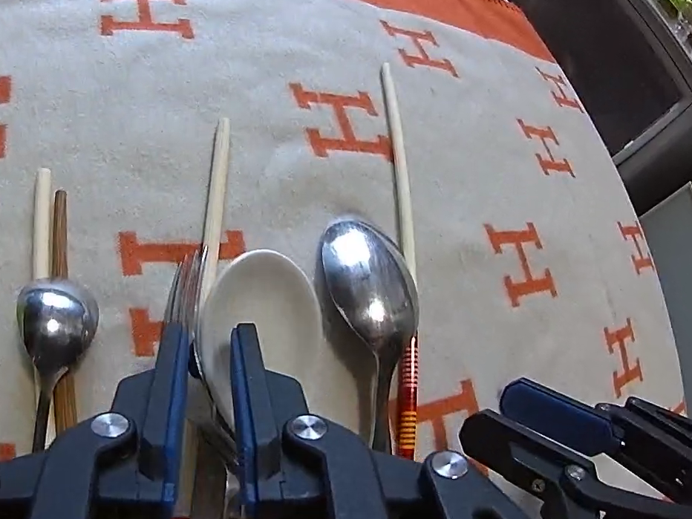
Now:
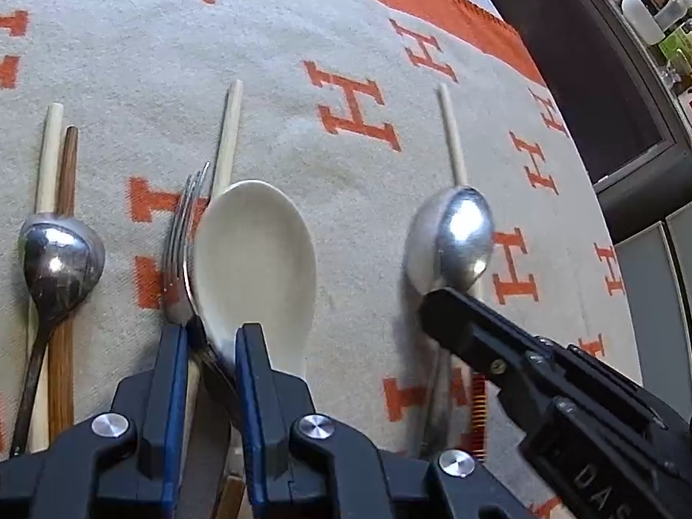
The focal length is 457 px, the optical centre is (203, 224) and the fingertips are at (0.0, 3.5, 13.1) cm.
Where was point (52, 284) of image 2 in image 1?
[51, 344]
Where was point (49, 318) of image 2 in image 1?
[51, 374]
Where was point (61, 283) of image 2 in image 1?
[59, 342]
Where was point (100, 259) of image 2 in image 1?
[94, 316]
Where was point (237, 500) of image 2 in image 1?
out of view
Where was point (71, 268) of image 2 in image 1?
[68, 327]
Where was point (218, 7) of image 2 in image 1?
[198, 41]
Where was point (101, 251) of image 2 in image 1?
[94, 308]
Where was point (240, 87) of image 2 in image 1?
[228, 124]
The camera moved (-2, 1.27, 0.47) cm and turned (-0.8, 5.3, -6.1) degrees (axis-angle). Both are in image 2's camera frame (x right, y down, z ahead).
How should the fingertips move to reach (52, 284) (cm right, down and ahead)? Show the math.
Match in image 1: (51, 344)
Lens distortion: too large to triangulate
Estimated depth ≈ 11.9 cm
Right of the camera ≈ -4.1 cm
Down from the camera ≈ 1.6 cm
From the fingertips = (right, down, depth) - fingertips = (-4.1, 1.6, 11.9) - (0.0, 3.5, 13.1) = (-4.1, -1.9, -1.2) cm
Between the fingers? no
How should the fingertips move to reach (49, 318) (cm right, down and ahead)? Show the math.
Match in image 1: (51, 374)
Lens distortion: too large to triangulate
Estimated depth ≈ 11.8 cm
Right of the camera ≈ -4.2 cm
Down from the camera ≈ 2.6 cm
From the fingertips = (right, down, depth) - fingertips = (-4.2, 2.6, 11.8) - (0.0, 3.5, 13.1) = (-4.2, -0.9, -1.3) cm
Between the fingers? maybe
